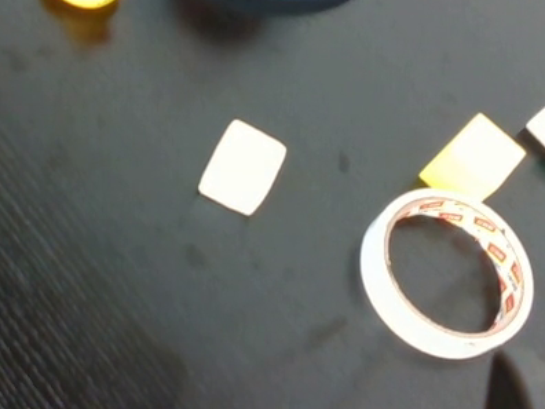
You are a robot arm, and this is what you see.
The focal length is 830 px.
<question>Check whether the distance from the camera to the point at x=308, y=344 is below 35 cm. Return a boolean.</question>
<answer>false</answer>
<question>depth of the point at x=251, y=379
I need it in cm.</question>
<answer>42.8 cm</answer>
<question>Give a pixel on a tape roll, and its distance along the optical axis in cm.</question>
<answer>x=447, y=271, 50.0 cm</answer>
